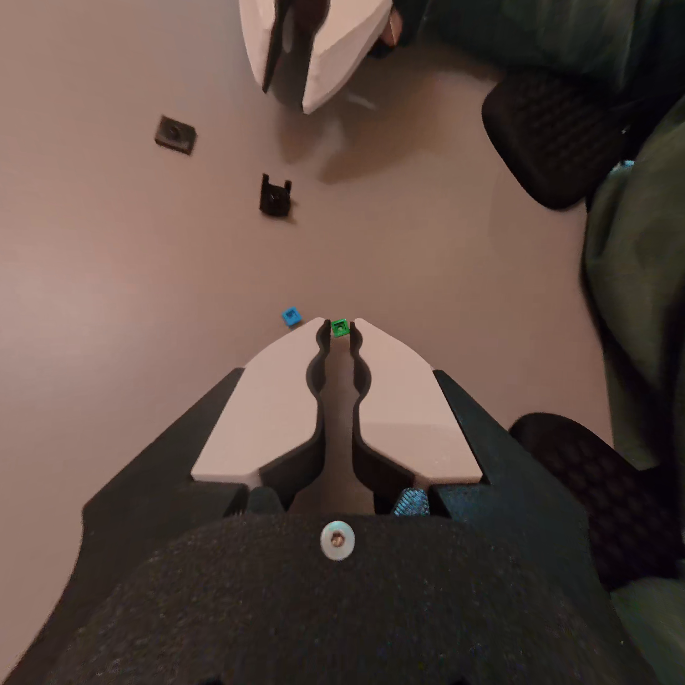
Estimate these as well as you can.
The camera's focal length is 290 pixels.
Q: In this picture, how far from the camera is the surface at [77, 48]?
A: 146 millimetres
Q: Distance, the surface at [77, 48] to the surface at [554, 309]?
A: 340 millimetres
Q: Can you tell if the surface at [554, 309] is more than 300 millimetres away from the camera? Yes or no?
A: no
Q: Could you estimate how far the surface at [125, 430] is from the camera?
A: 121 millimetres
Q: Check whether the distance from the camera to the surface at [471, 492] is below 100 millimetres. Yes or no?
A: yes
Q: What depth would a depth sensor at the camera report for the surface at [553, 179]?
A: 243 millimetres
